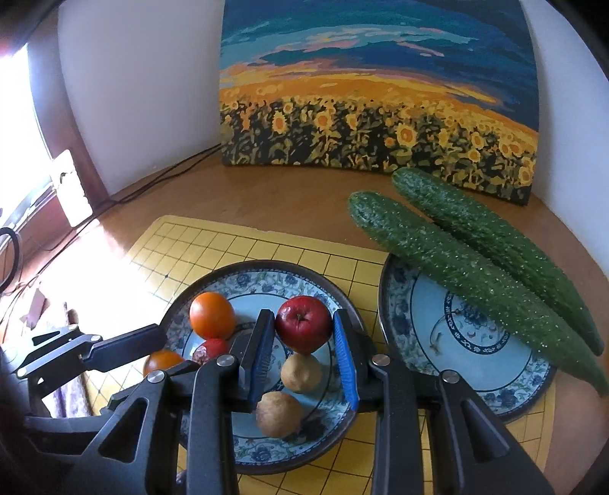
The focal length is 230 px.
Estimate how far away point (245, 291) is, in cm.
17.4
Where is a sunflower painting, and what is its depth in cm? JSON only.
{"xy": [358, 85], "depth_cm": 23.5}
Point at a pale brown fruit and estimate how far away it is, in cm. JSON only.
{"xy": [278, 409], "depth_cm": 9.7}
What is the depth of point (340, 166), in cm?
29.8
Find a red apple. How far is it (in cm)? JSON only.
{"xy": [303, 320], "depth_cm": 11.3}
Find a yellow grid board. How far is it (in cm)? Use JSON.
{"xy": [178, 249], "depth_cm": 22.0}
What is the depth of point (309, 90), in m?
0.255
